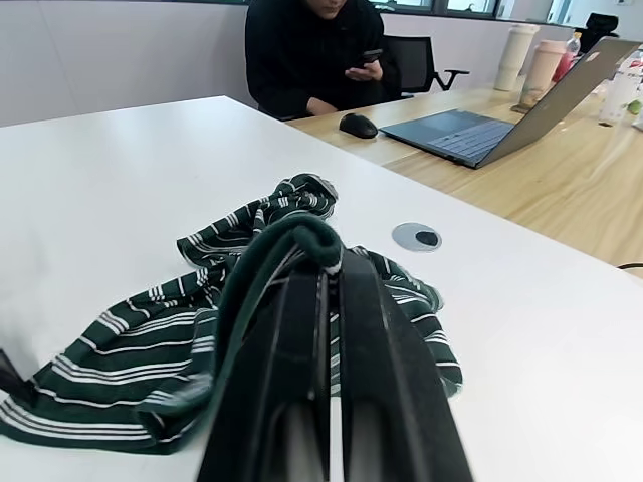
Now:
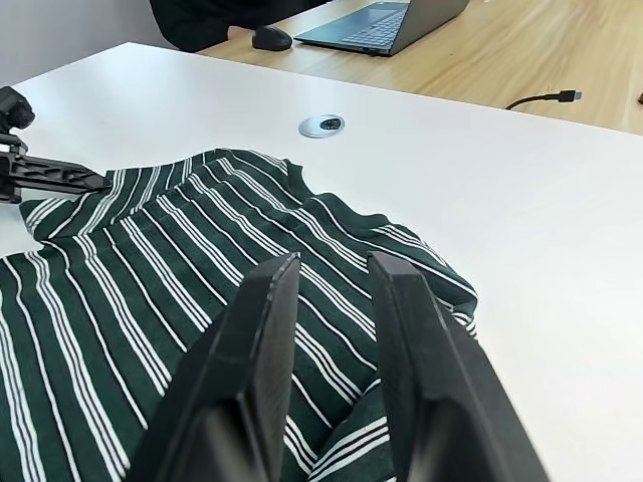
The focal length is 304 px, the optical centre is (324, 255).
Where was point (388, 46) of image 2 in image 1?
[475, 159]
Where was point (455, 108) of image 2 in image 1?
[558, 250]
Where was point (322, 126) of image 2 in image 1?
[417, 237]
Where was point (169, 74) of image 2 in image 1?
[259, 140]
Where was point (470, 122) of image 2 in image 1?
[578, 271]
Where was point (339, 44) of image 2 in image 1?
[424, 145]
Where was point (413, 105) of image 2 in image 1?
[512, 235]
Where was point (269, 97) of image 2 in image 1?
[359, 190]
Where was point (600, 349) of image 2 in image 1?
out of view
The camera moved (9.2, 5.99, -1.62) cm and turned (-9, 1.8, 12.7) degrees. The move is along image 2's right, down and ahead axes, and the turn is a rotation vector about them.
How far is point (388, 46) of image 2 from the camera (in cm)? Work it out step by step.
Same point in image 1: (475, 159)
Lens distortion: small
Corrected for the turn = (475, 159) rotated by (9, -1.8, -12.7) degrees = (442, 73)
Disparity in x = 442 - 388 = 54 px
Pixels from centre = 442 - 324 = 118 px
Depth = (focal length × move right - pixels from centre × move ahead) / disparity = (304 × 9.2 - 118 × (-1.62)) / 54 = (2796.8 - (-191.16)) / 54 = 2987.96 / 54 = 55.3 cm
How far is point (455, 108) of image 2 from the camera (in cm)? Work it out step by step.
Same point in image 1: (558, 250)
Lens distortion: small
Corrected for the turn = (558, 250) rotated by (9, -1.8, -12.7) degrees = (537, 152)
Disparity in x = 537 - 455 = 82 px
Pixels from centre = 537 - 324 = 213 px
Depth = (focal length × move right - pixels from centre × move ahead) / disparity = (304 × 9.2 - 213 × (-1.62)) / 82 = (2796.8 - (-345.06)) / 82 = 3141.86 / 82 = 38.3 cm
